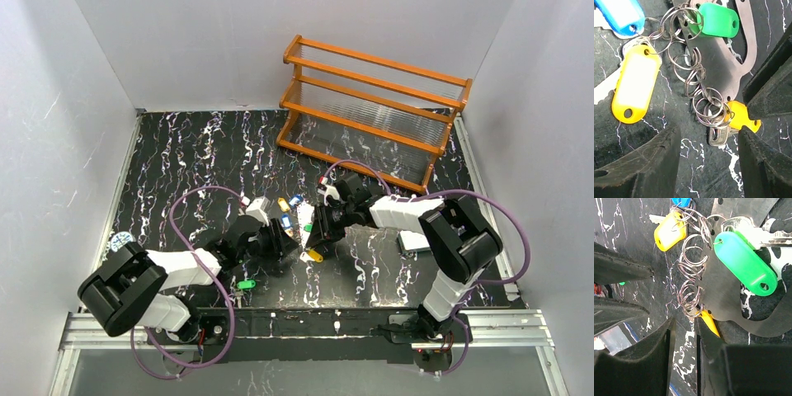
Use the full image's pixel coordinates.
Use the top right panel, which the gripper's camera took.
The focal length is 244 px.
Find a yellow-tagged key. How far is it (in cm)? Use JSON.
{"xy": [631, 84], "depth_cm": 14.5}
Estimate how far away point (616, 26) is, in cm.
13.7
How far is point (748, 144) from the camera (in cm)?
11.1
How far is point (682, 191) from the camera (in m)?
0.18
